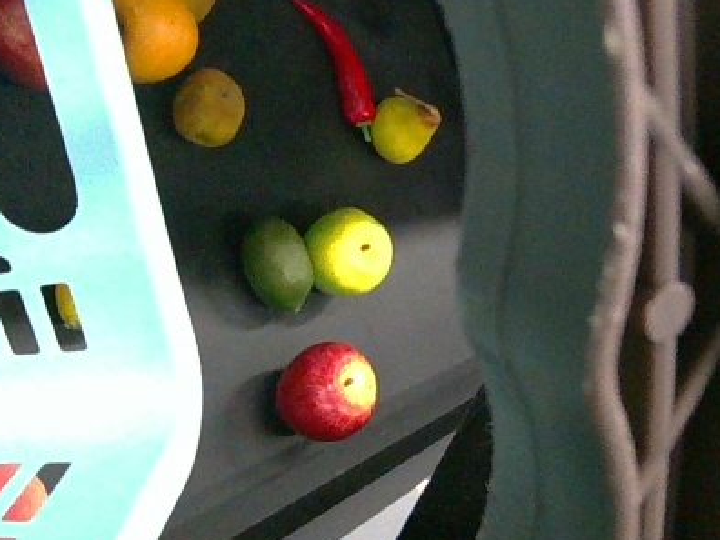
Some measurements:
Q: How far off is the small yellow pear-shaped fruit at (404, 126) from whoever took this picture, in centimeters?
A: 72.7
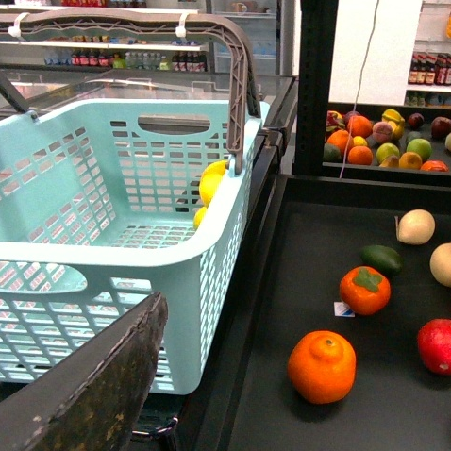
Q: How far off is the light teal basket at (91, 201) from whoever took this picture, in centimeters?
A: 52.1
